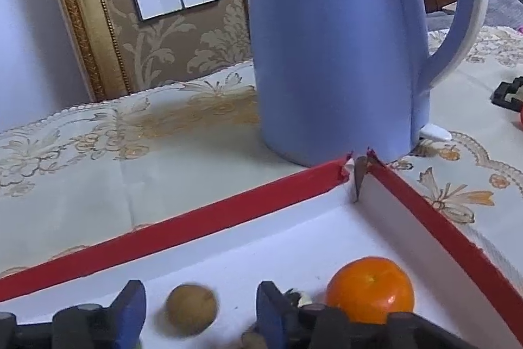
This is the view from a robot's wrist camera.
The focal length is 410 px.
- width of the small brown fruit located at 191,310?
(A) 151 millimeters (B) 49 millimeters (C) 86 millimeters (D) 28 millimeters
- D
- Quick one: depth of the red tray located at 159,236?
(A) 139 millimeters (B) 234 millimeters
- B
- Kindly provide the distance between the blue kettle located at 344,10 and the red tray located at 159,236.
(A) 185 millimeters (B) 111 millimeters (C) 310 millimeters (D) 67 millimeters
- A
- Can you tell how far the small brown fruit located at 191,310 is from the camera?
(A) 94 millimeters (B) 194 millimeters
- B
